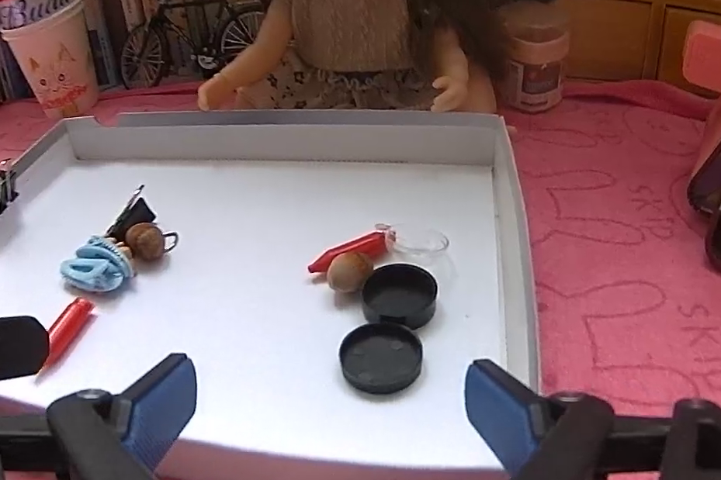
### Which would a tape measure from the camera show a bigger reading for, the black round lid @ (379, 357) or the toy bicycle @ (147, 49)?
the toy bicycle

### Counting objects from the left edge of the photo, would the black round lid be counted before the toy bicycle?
no

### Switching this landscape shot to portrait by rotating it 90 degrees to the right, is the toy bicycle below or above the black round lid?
above

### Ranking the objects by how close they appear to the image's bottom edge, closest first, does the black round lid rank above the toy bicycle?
yes

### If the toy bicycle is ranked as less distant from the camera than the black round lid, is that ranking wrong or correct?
wrong

